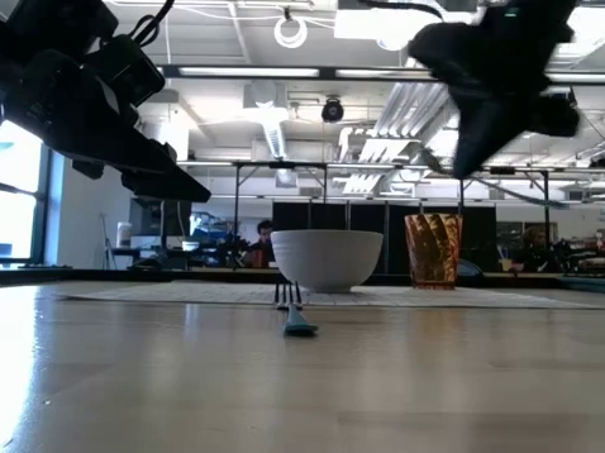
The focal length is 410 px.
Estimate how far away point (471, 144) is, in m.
0.36
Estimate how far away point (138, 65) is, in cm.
34.9
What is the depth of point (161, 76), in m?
0.37
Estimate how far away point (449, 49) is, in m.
0.29
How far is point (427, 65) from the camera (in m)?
0.35
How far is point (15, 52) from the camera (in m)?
0.37
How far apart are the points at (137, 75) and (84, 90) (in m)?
0.09
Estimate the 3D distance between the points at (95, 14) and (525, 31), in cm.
36.6
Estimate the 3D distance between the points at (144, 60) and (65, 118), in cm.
10.4
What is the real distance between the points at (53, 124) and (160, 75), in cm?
12.5
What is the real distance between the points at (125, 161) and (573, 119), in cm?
38.2
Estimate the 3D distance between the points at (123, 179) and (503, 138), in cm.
35.2
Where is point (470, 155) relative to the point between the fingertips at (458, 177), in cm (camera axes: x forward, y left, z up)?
-1.7, -0.4, 1.8
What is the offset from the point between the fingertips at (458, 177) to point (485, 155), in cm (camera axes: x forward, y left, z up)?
-1.6, -1.8, 1.8
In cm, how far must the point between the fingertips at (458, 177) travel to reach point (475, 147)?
3.3
